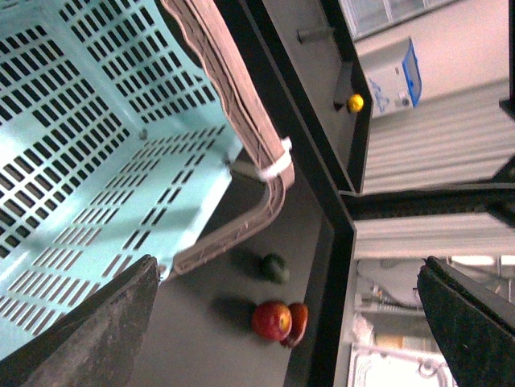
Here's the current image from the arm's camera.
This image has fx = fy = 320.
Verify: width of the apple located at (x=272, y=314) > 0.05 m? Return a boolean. True
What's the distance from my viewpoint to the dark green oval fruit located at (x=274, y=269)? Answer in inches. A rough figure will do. I'd estimate 28 in.
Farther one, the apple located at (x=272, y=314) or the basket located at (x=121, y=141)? the apple
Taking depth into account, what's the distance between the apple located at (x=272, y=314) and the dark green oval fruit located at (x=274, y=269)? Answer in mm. It comes to 99 mm.
